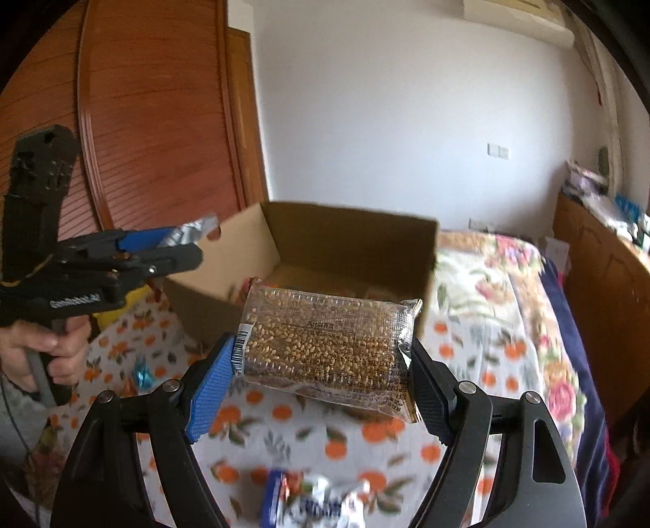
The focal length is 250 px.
Along the camera's viewing axis, the small blue wrapper @ (144, 375) is 239 millimeters out.
The z-distance from the camera to the orange-print cloth @ (336, 438) is 200 millimeters.
Seen from the camera, the spot at pixel (207, 149) lies at a depth of 912 millimeters.
The segment joining the orange-print cloth @ (336, 438) and the small blue wrapper @ (144, 375) has a length of 243 millimeters.
Between the spot at pixel (150, 389) and the spot at pixel (229, 366), the one that comes first in depth is the spot at pixel (229, 366).
